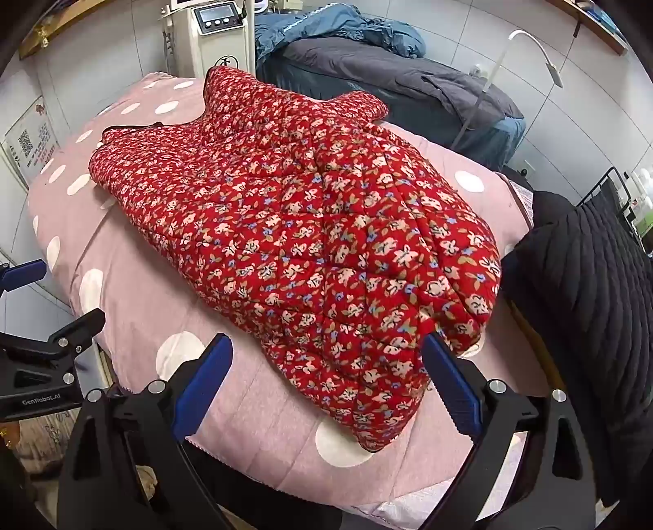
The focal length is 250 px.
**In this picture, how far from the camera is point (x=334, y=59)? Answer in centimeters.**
The camera is 83.4cm from point (x=334, y=59).

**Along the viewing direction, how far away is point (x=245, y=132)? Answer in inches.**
Point (x=245, y=132) sits about 11.5in away.

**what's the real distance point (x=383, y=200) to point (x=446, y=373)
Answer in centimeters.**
That's roughly 14.5cm.

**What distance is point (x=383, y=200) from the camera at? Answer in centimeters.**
Approximately 19.3cm.

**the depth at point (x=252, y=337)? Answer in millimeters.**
Close to 275mm.

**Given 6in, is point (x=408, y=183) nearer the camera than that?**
no

